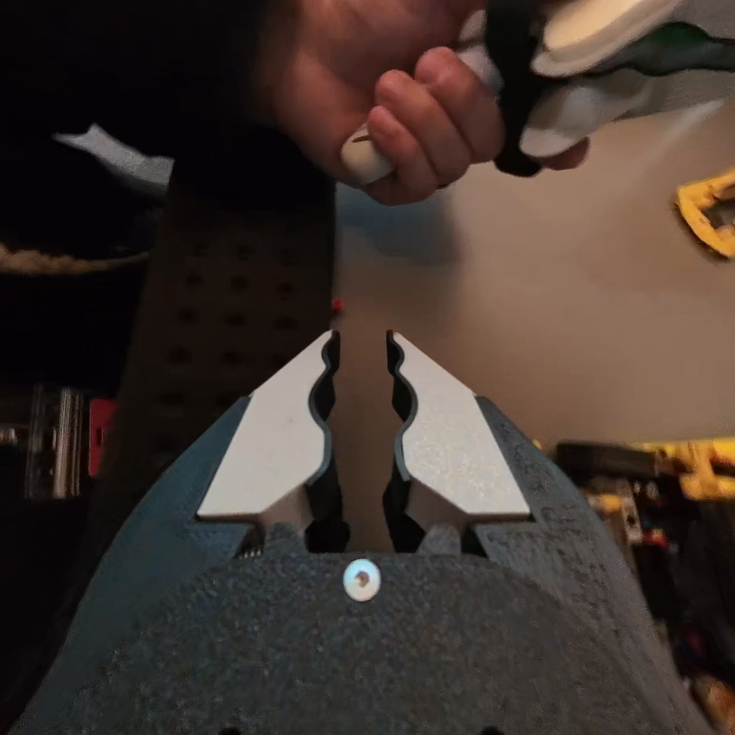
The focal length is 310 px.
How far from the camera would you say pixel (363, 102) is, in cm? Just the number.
15.7
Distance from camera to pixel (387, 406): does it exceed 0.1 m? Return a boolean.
true
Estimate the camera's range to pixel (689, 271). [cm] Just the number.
24.8
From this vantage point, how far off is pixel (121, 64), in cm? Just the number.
14.4
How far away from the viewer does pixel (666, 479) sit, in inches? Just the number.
6.3
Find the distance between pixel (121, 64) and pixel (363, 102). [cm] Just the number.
11.4
